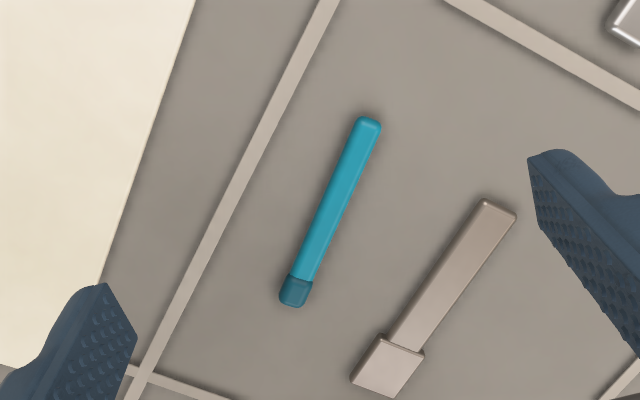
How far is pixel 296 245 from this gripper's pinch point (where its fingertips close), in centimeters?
14.7

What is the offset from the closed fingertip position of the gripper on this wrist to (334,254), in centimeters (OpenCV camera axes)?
(0.8, 1.4, 15.0)

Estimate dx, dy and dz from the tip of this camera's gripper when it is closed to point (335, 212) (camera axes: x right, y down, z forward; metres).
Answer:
(0.008, -0.008, 0.130)

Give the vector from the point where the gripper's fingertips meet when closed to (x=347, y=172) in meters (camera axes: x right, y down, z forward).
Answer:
(0.013, -0.027, 0.121)

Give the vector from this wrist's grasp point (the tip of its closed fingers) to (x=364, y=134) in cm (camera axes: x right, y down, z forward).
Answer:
(2.0, -4.3, 11.3)

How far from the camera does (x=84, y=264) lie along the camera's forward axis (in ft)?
0.97

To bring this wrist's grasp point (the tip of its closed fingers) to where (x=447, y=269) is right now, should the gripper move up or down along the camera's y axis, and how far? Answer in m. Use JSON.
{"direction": "down", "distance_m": 0.022}

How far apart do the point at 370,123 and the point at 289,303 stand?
0.338 feet

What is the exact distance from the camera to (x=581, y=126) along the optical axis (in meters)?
0.28

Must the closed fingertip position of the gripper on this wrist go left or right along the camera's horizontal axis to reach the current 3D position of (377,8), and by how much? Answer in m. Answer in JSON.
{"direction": "right", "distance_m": 0.025}

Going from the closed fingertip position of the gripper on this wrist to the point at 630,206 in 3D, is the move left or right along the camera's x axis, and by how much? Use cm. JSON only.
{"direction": "right", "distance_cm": 5.9}

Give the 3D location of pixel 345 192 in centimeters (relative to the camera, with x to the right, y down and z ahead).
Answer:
(1.2, -0.4, 27.9)

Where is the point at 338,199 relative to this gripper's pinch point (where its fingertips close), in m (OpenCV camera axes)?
(0.009, -0.014, 0.127)

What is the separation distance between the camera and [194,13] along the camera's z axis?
250 mm

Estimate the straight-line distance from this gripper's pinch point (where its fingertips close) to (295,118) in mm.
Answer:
128

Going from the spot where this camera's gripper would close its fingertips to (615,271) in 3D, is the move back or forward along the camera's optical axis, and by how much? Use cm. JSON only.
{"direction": "back", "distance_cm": 4.9}

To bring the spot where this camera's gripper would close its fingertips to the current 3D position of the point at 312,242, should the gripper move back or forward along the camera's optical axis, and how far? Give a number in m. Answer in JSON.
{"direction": "forward", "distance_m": 0.137}

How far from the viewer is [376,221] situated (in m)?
0.30
